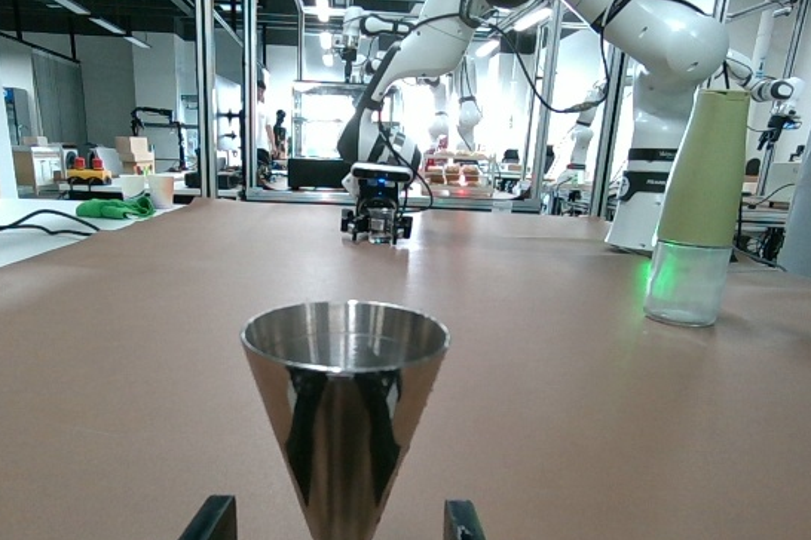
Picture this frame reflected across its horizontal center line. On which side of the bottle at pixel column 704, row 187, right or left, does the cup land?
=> Left.
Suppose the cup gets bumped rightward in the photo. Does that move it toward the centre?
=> Yes.
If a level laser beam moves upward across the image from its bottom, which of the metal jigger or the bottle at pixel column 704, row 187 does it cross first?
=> The metal jigger.
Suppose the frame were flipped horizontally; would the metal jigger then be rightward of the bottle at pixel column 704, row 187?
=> Yes.
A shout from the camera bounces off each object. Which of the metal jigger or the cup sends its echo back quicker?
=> The metal jigger.
